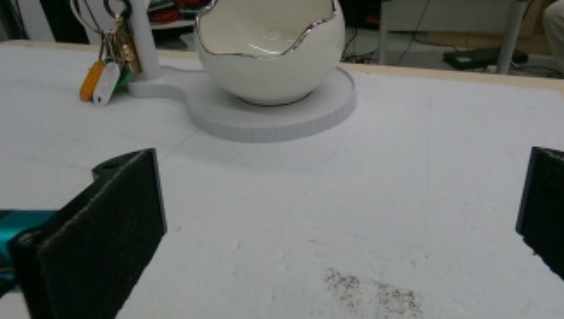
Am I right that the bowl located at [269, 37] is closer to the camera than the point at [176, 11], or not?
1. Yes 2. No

1

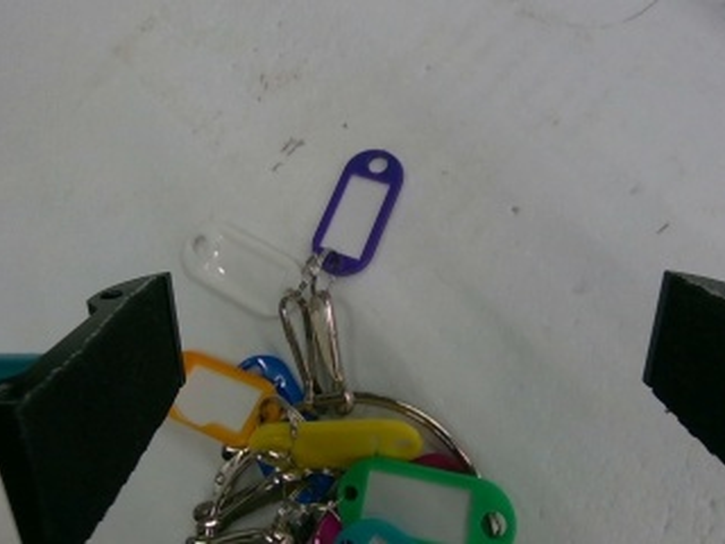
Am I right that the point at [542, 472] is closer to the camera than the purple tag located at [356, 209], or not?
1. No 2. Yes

2

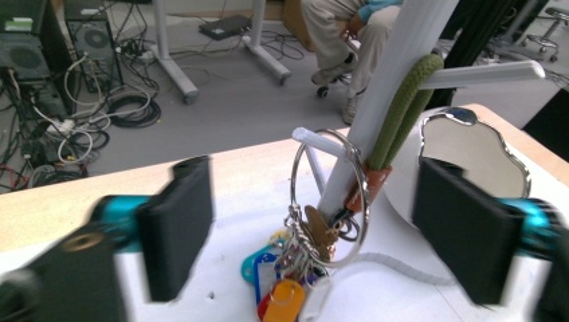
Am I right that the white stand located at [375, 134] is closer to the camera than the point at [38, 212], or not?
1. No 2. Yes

2

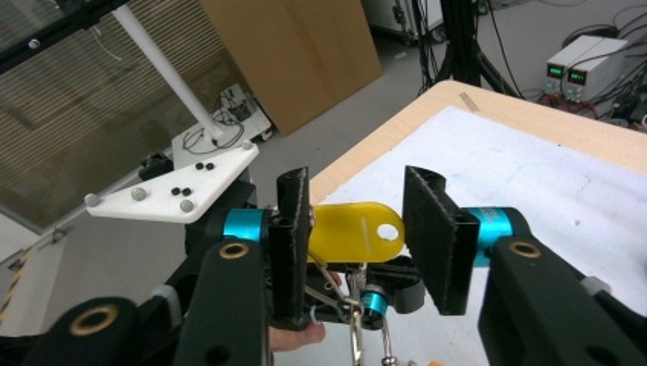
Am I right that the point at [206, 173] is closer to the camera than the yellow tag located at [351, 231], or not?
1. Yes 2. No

2

